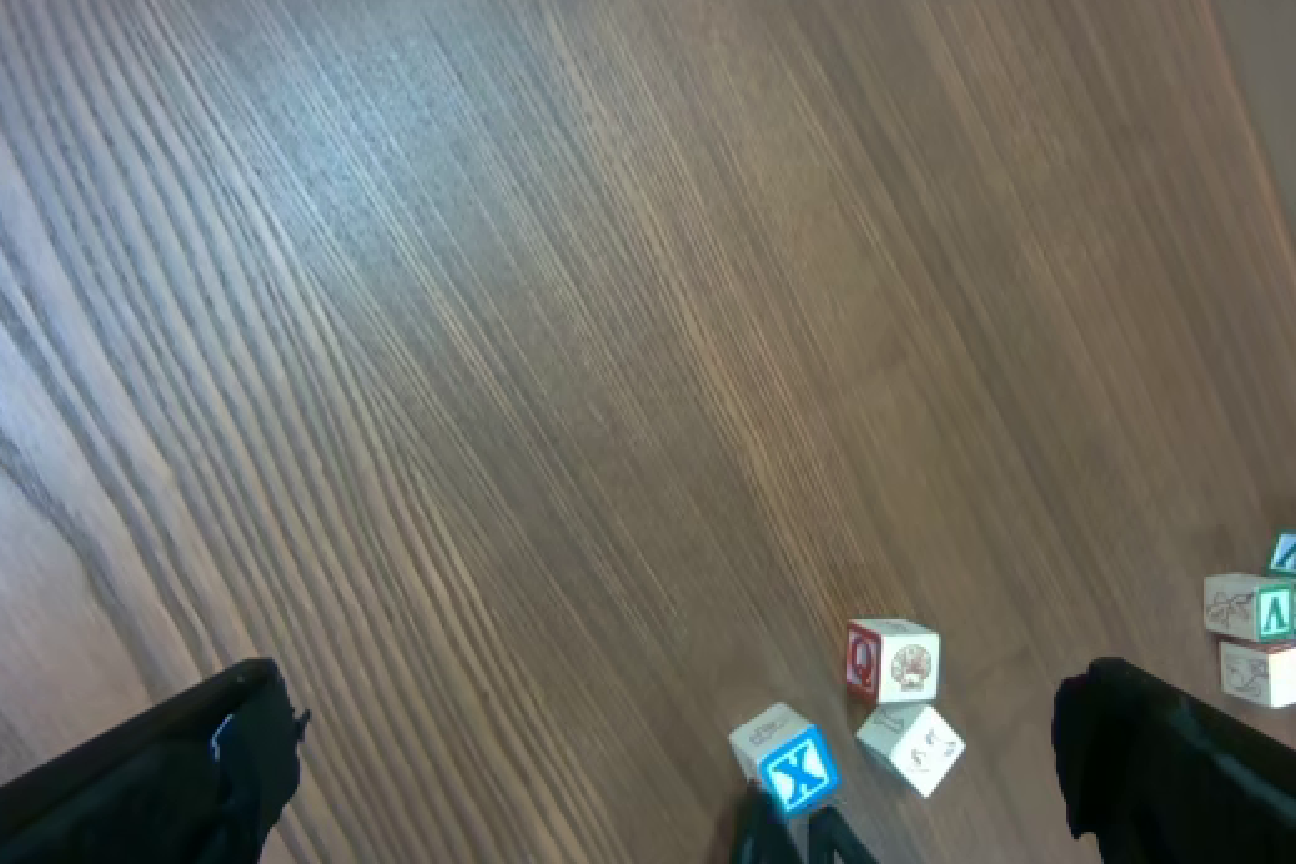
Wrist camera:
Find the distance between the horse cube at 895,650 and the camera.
13.8 in.
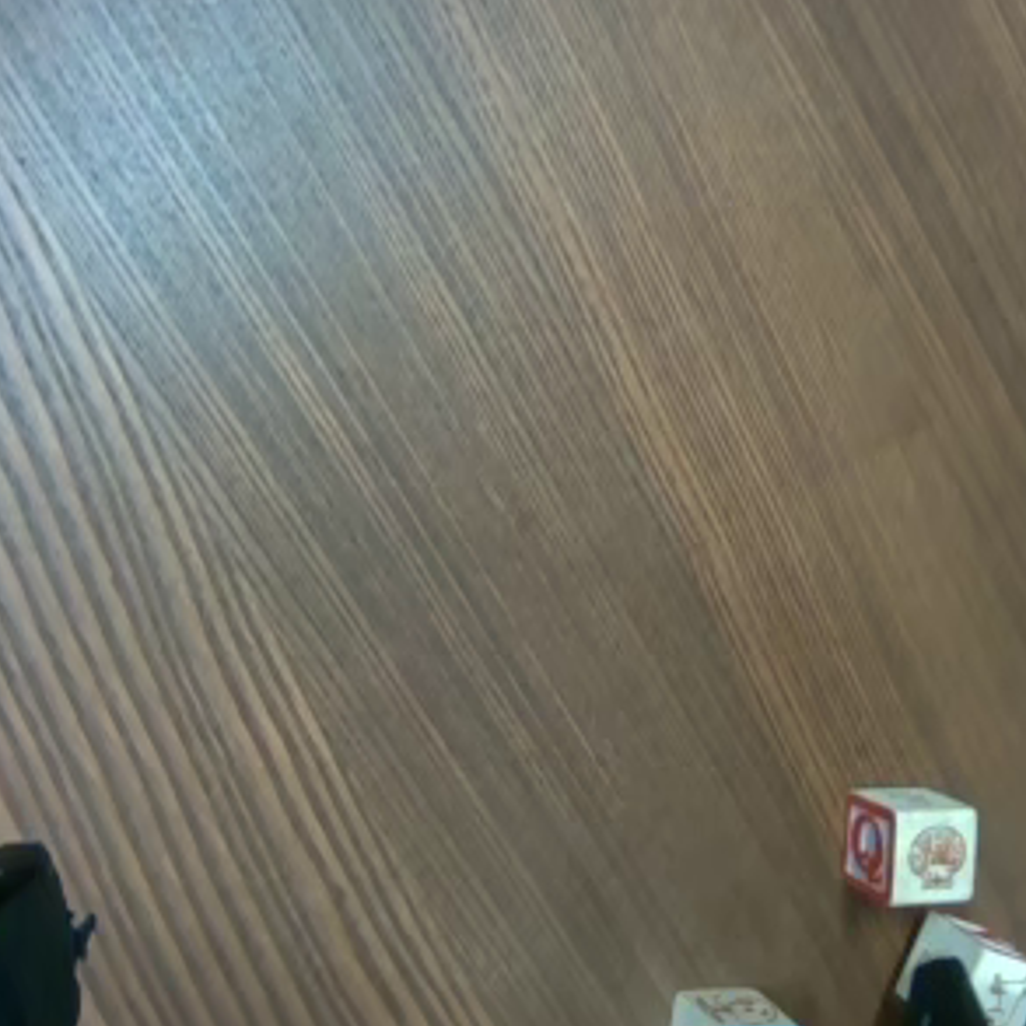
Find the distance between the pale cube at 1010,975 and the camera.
14.1 in.
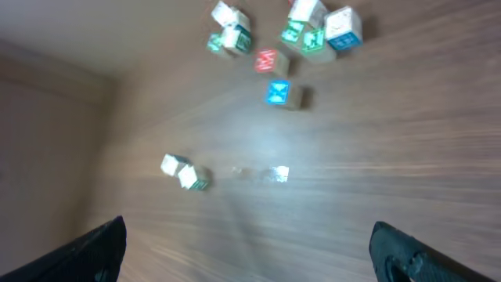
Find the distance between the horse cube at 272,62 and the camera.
13.5 in.
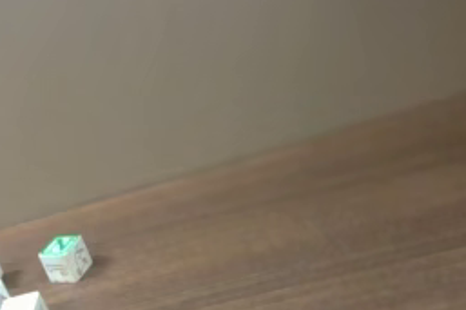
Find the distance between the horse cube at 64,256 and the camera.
19.6 in.
